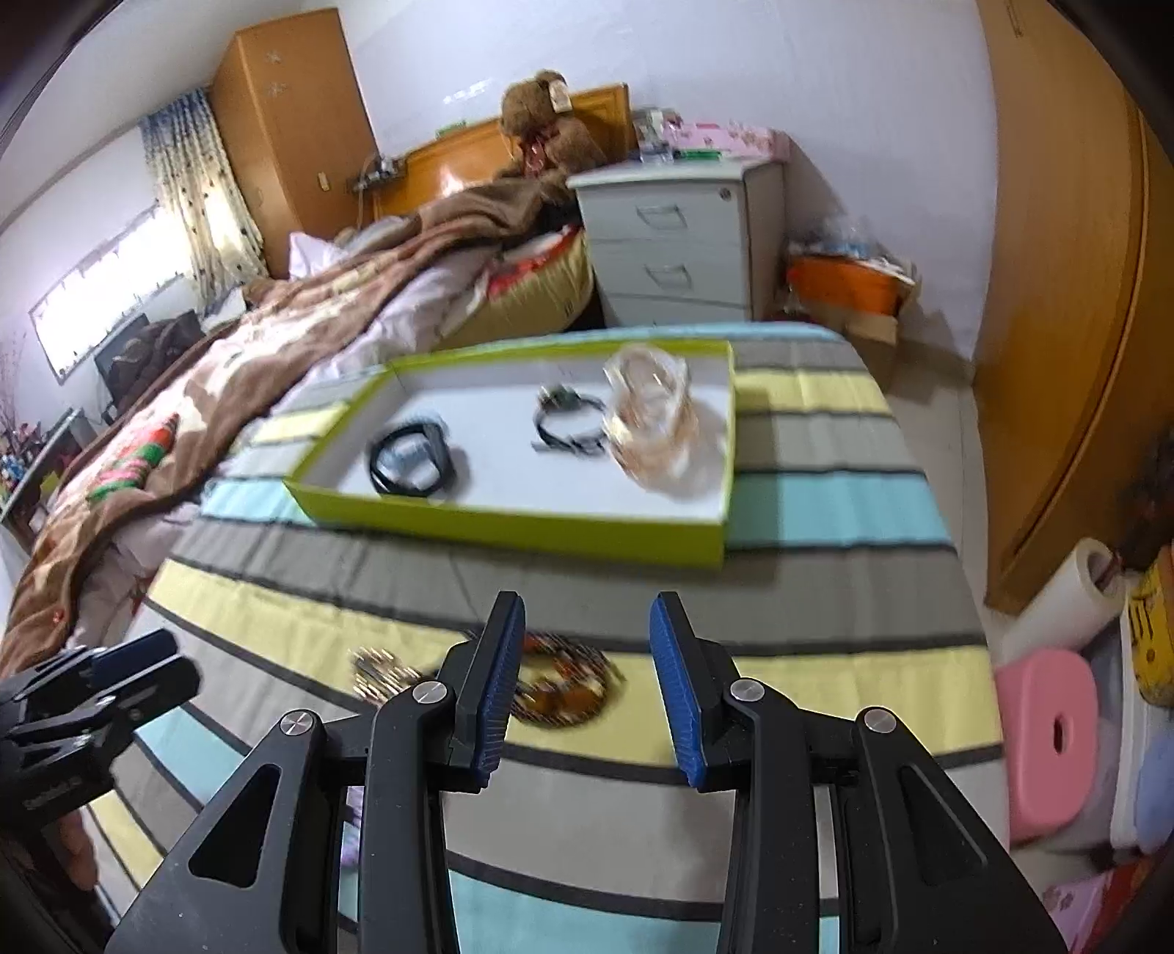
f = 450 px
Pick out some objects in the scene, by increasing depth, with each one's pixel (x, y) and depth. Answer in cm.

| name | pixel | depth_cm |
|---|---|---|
| brown beaded bracelet | [580, 689] | 16.1 |
| black cord bracelet | [437, 450] | 26.2 |
| black cord bracelet | [557, 399] | 29.2 |
| gray drawer cabinet | [695, 241] | 81.9 |
| orange bag | [845, 282] | 87.6 |
| brown teddy bear | [555, 146] | 89.1 |
| clear plastic bag | [841, 235] | 90.7 |

